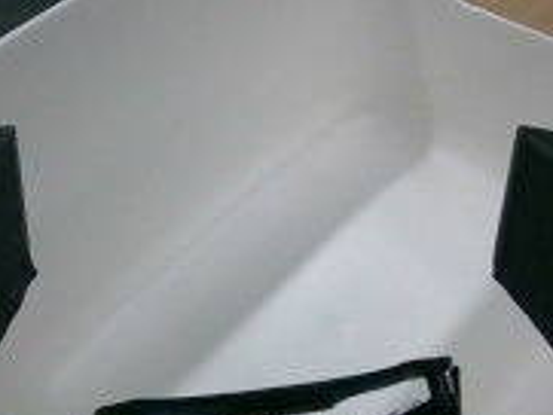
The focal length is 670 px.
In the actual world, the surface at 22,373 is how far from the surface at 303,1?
Approx. 20.2 centimeters.
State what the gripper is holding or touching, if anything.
Nothing that can be seen
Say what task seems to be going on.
The gripper seems to be reaching into a white container, perhaps to pick up the black object in it.
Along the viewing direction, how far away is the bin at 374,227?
Approx. 32.8 centimeters.
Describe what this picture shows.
Two dark gripper fingers are at the sides of a view into a white, smooth-walled container, with a thin black object at the bottom edge of the picture.
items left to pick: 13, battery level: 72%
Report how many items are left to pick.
13 items
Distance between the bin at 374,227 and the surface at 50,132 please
Approx. 16.7 centimeters.
